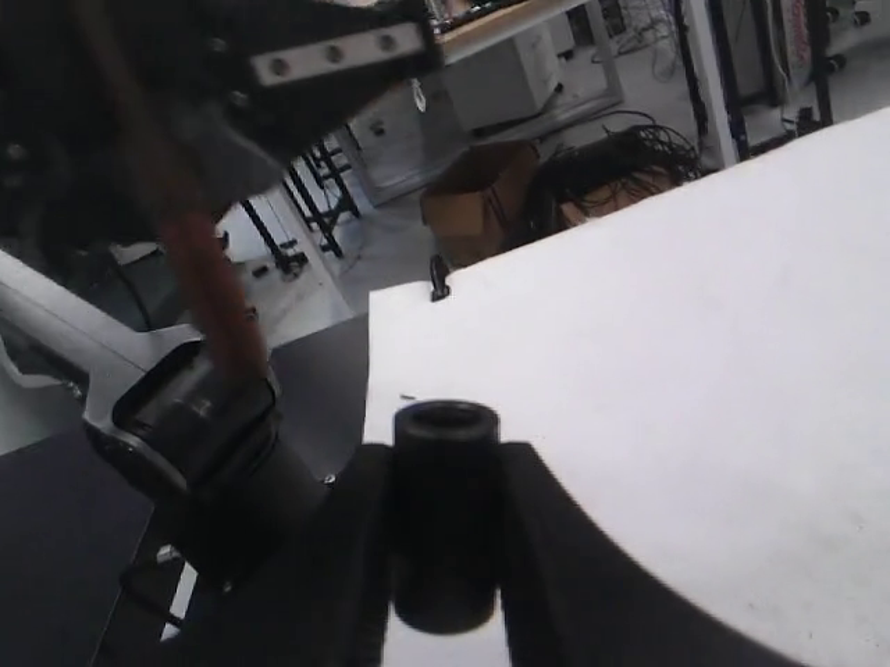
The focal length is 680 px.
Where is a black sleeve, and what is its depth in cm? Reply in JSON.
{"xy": [445, 557], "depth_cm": 10.5}
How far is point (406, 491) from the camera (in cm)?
10.5
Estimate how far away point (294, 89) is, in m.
0.168
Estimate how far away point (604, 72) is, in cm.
299.8
